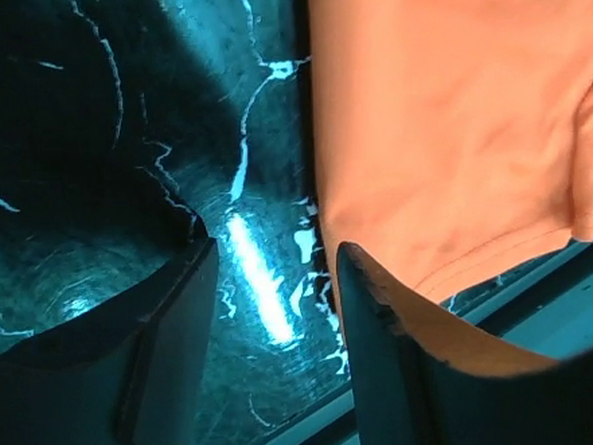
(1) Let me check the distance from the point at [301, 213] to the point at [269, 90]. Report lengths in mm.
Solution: 43 mm
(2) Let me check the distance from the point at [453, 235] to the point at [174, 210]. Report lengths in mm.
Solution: 108 mm
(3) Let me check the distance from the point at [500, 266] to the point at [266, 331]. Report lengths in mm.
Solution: 99 mm
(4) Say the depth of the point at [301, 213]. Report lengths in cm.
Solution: 16.3 cm
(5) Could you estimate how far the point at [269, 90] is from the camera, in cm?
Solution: 13.3 cm
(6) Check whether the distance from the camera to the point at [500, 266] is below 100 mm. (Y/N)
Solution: N
